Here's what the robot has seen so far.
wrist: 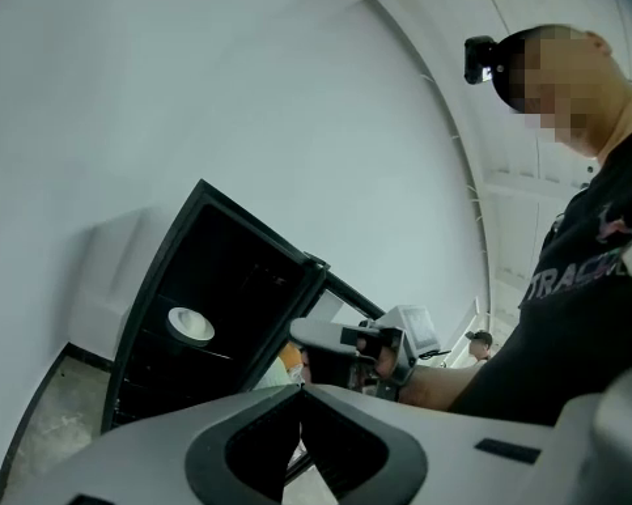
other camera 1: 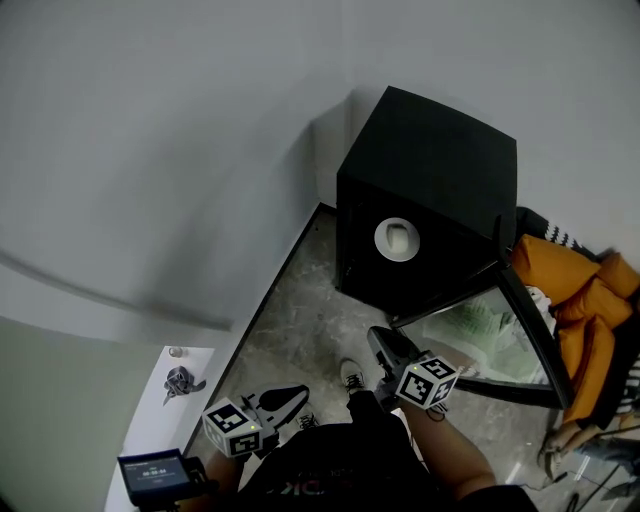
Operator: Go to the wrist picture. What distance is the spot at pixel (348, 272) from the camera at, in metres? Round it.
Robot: about 1.3 m
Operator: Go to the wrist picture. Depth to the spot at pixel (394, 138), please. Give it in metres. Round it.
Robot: about 1.3 m
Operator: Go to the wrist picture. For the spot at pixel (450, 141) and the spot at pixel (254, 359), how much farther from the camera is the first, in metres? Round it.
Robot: about 1.1 m
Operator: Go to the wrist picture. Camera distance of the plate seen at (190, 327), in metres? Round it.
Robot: about 0.5 m
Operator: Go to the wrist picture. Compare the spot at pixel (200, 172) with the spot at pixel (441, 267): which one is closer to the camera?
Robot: the spot at pixel (200, 172)
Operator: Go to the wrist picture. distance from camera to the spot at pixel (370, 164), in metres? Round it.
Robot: about 1.2 m
